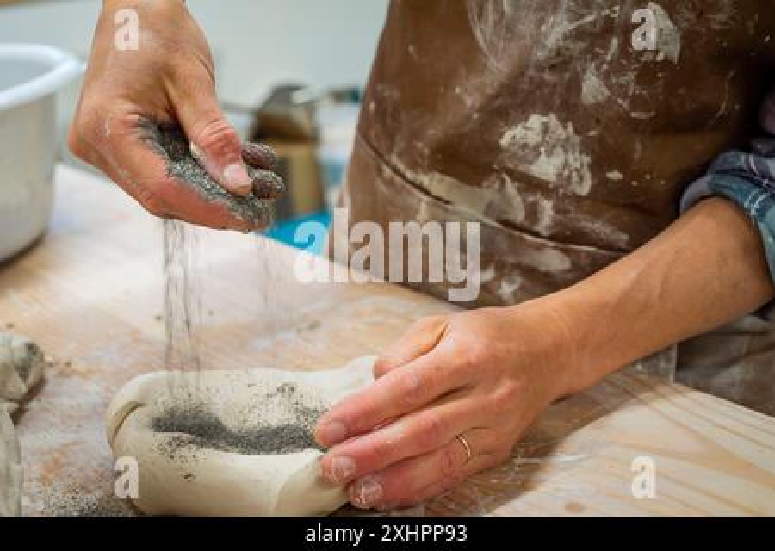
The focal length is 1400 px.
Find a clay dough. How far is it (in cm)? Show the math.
Position in the image: (231, 438)
Opposite edges: (111, 445), (369, 379)
Apparent size = sqrt((369 - 111)^2 + (445 - 379)^2) = 266 px
Real size ≈ 17.0 cm
Distance = focal length * real size / apparent size = 1400 * 17.0 / 266 = 89.5 cm
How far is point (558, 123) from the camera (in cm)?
101.8
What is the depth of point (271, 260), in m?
1.180
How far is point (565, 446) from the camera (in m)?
0.918
